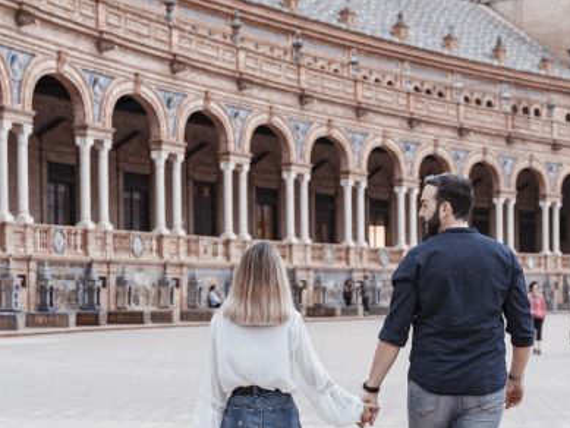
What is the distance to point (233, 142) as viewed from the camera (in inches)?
1592

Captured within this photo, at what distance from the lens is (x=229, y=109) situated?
132ft

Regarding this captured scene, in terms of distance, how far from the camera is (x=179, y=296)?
36.7m

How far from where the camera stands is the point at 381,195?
2147 inches

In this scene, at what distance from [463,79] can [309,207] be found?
14078 mm

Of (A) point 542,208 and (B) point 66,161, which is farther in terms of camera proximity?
(A) point 542,208

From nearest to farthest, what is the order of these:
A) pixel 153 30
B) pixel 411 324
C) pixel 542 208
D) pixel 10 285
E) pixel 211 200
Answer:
1. pixel 411 324
2. pixel 10 285
3. pixel 153 30
4. pixel 211 200
5. pixel 542 208

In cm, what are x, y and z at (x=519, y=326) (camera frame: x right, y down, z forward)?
(107, 51, 530)

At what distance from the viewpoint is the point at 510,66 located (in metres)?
64.0

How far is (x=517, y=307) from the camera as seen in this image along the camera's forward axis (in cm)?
530

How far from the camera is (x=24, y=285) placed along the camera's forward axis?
30880 mm

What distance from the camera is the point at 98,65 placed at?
34.6 meters

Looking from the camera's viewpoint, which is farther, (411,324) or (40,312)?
(40,312)

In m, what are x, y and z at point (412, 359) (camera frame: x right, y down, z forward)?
(0.58, 0.66, 5.31)

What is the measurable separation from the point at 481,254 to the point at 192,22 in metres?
41.7

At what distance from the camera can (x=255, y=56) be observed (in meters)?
41.7

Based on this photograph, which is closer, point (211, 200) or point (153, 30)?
point (153, 30)

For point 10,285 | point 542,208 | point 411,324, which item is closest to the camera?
point 411,324

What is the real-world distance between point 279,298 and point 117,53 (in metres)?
30.8

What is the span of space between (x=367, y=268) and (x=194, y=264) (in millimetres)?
10267

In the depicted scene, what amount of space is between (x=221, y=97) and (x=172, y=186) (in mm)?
3427

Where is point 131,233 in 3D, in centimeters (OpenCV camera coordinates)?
(-457, 61, 3550)

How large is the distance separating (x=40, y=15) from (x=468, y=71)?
108 feet
